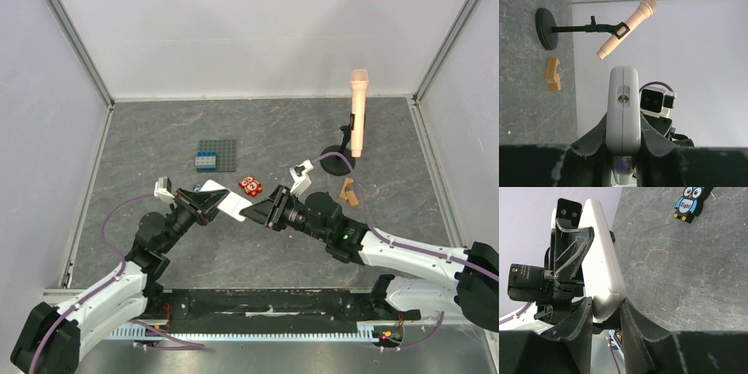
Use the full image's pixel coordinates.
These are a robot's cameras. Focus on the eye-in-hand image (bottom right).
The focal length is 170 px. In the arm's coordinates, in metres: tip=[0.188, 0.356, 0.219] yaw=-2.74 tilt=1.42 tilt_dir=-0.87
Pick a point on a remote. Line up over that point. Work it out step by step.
Remote: at (600, 265)
Spot straight below the gripper: (735, 315)
Error right in the picture ~ 0.013 m (measured in the arm's xy plane; from this camera angle, the point appears left of the landing spot)
Error up in the picture ~ 0.026 m
Picture right, in the arm's axes = (cos(yaw), sin(yaw)) = (cos(-2.74), sin(-2.74)) = (-0.920, -0.391)
Picture up, in the arm's axes = (-sin(yaw), cos(yaw)) = (0.391, -0.920)
Move = error right * picture right + error up * picture up = 0.013 * (-0.920, -0.391) + 0.026 * (0.391, -0.920) = (-0.002, -0.029) m
Goal = tip + move = (0.188, 0.356) + (-0.002, -0.029) = (0.186, 0.327) m
Length of the move = sqrt((-0.002)**2 + (-0.029)**2) = 0.029 m
Lined up before the move (within 0.02 m)? 0.029 >= 0.02, so no
